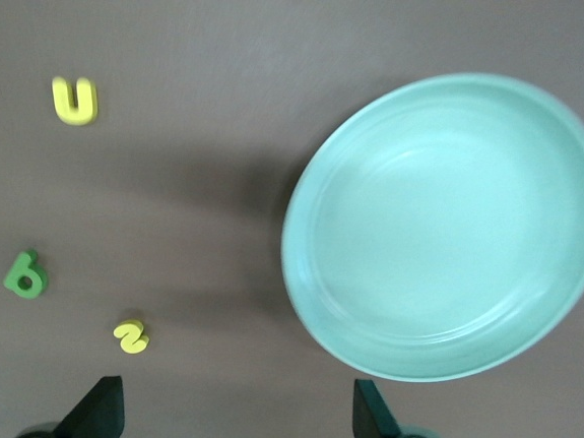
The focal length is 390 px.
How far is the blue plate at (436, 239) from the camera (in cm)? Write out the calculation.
Real size ~ 19.8 cm
Edges: (436, 77), (436, 380)
Size in pixels = 380 - 77 = 303 px
Depth = focal length * real size / size in pixels = 390 * 19.8 / 303 = 25.5 cm
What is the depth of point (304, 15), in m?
0.226
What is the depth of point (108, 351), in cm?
30.1
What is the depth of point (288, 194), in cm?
26.0
